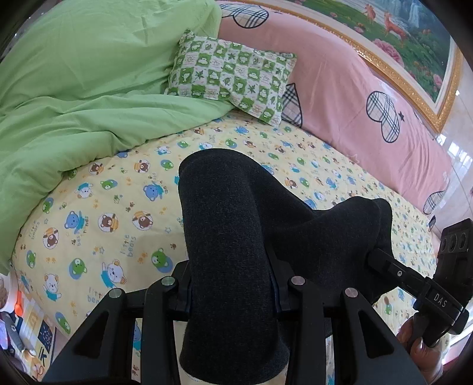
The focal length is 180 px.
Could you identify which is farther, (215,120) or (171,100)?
(215,120)

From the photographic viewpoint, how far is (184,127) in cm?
39.3

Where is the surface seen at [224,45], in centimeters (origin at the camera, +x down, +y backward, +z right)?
(-44.2, -39.0, -2.2)

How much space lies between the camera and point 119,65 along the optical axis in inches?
11.55

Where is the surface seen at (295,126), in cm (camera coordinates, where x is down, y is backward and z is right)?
(-23.9, -54.5, 20.9)

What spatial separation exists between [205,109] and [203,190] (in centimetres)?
38.5

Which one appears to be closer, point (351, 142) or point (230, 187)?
point (230, 187)

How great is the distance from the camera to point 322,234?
0.431 ft

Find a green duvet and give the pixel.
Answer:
[74, 88]

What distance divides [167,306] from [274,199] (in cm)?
10.4

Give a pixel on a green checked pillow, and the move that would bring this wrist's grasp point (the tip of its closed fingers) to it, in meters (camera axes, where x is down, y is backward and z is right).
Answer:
(233, 74), offset (-0.364, -0.272, 0.002)

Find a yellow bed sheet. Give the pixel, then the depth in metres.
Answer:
[118, 213], 0.215 metres

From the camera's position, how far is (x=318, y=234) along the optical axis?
131mm

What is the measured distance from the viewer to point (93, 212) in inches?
7.79

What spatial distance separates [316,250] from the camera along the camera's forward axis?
0.412ft

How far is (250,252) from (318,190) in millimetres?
377

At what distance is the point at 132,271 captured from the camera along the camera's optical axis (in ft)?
0.570

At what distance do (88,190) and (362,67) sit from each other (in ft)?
2.583

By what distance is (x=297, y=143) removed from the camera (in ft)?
1.656

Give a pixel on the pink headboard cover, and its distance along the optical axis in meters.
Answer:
[340,98], 0.442 meters

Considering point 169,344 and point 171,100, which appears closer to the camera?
point 169,344
